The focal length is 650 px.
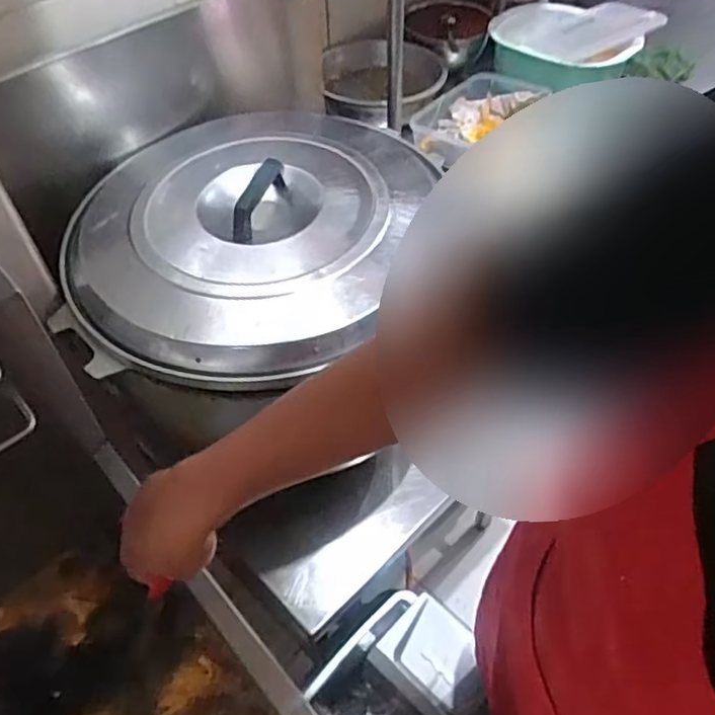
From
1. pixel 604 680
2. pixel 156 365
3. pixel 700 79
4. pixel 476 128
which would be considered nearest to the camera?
pixel 604 680

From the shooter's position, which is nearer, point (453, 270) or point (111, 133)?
point (453, 270)

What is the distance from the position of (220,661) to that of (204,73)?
96.0 cm

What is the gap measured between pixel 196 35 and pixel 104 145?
24.1cm

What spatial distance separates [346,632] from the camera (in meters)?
1.078

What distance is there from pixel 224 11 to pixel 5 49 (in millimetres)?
328

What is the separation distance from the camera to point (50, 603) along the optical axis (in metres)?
0.851

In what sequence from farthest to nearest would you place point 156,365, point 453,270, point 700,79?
1. point 700,79
2. point 156,365
3. point 453,270

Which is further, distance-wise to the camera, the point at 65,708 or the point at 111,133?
the point at 111,133

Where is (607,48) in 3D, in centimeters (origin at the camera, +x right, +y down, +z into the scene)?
(46.6, -57.8, 121.3)

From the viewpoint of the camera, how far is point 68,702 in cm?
75.7

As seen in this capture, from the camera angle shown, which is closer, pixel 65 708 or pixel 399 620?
pixel 65 708

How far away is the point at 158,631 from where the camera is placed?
0.819 metres

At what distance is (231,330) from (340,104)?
24.98 inches

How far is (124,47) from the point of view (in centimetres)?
98.5

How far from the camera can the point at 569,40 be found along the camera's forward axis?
123.7cm

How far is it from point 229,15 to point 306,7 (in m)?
0.175

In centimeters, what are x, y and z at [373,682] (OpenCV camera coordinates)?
(2.5, 50.9, 102.1)

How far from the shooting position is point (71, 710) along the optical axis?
0.753 m

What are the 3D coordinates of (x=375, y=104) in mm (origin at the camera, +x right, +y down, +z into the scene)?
(32, -457, 1174)

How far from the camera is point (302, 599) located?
38.57 inches

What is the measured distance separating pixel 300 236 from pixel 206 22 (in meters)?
0.480

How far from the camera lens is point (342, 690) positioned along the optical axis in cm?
101.5
